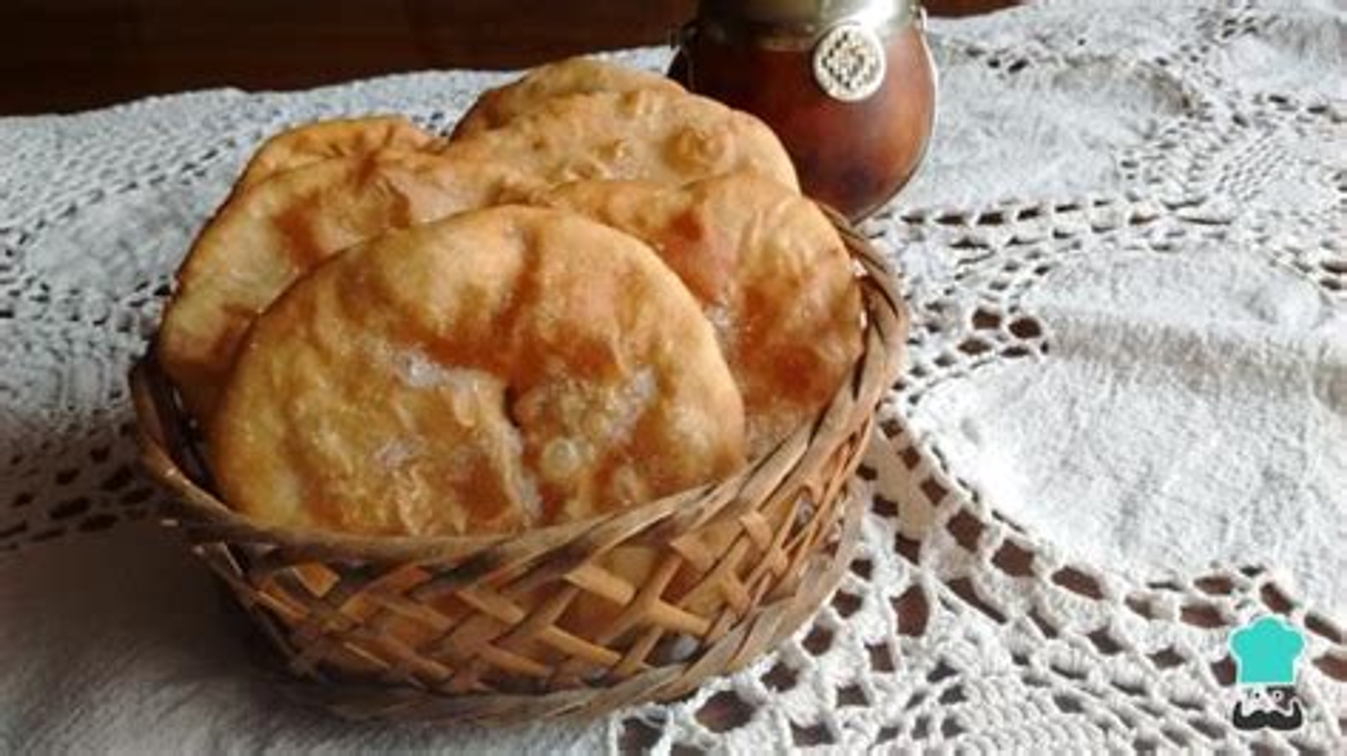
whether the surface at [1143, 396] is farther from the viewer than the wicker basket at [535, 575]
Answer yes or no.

Yes.

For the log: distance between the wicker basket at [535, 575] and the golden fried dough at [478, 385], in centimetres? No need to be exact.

6

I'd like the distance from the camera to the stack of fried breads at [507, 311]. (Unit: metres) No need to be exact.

0.70

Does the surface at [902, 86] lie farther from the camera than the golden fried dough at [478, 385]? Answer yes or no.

Yes.

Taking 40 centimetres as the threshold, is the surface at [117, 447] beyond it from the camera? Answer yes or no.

Yes.

